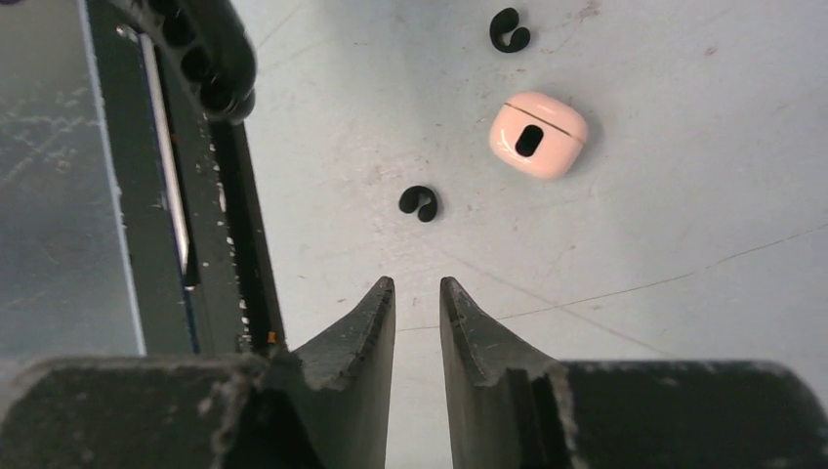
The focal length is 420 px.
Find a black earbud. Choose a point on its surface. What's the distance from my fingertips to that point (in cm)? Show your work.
Where the fingertips would meet: at (415, 285), depth ≈ 14.9 cm
Black earbud: at (418, 197), depth ≈ 28.6 cm
Forward = object depth − fingertip depth = 28.6 − 14.9 = 13.7 cm
Right of the fingertips ≈ 0.1 cm
Down from the fingertips ≈ -4.3 cm
Distance = √(forward² + right² + down²) = √(13.7² + 0.1² + (-4.3)²) = 14.4 cm
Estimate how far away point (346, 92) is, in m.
0.310
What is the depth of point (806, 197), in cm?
21.9
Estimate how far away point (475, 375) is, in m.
0.072
